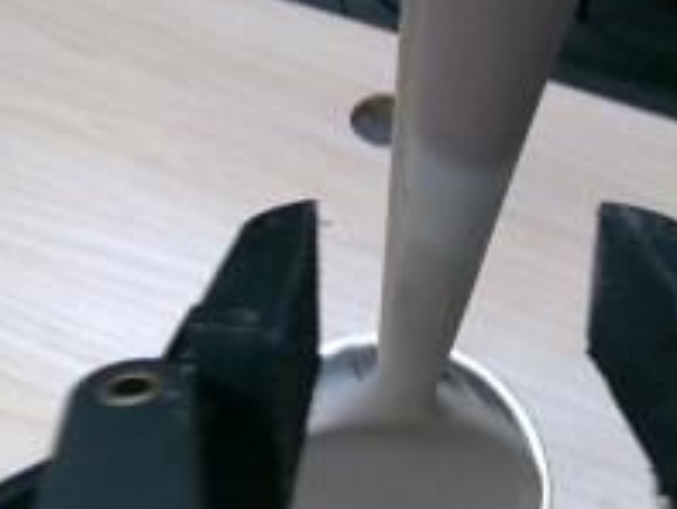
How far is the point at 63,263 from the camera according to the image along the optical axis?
428 mm

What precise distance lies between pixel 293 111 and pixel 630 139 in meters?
0.226

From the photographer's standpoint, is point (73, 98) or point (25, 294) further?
point (73, 98)

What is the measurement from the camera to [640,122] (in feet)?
1.609

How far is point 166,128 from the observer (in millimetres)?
490

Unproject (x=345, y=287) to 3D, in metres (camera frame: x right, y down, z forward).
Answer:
(0.005, 0.018, 0.416)

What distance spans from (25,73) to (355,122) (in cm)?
23.0

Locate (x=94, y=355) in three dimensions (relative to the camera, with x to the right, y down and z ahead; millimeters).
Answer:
(-123, 51, 392)

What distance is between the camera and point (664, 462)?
0.271 ft

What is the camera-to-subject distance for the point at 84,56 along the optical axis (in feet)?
1.743

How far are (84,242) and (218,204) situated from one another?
78mm

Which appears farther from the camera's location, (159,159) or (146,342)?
(159,159)

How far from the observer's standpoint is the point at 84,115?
1.631ft

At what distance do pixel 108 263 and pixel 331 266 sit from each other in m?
0.125

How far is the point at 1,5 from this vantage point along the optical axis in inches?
22.29

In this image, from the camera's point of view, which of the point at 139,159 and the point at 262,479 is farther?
the point at 139,159

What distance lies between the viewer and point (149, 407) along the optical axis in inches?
2.68

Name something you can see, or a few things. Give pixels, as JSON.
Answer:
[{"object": "hanging spatula", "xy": [448, 232]}]
